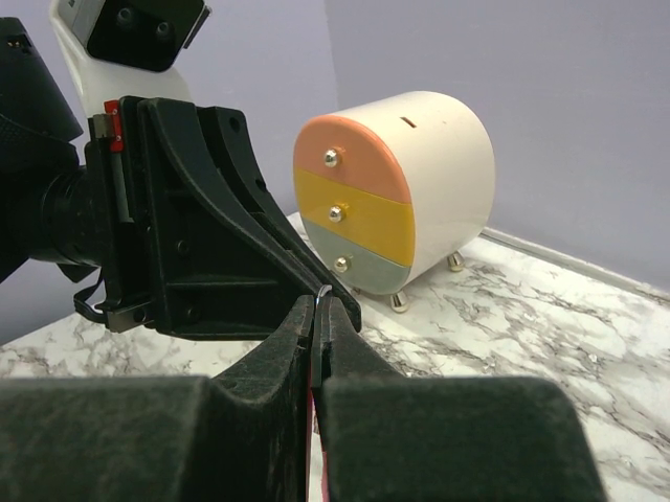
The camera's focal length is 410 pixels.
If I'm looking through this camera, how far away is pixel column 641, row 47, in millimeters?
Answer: 460 millimeters
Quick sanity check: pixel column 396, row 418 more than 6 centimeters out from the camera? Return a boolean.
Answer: false
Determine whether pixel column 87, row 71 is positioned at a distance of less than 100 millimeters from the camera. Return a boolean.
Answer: false
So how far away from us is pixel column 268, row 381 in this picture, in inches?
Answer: 2.9 inches
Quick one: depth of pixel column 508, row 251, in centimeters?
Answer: 65.3 centimeters
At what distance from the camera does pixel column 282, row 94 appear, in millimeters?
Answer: 803 millimeters
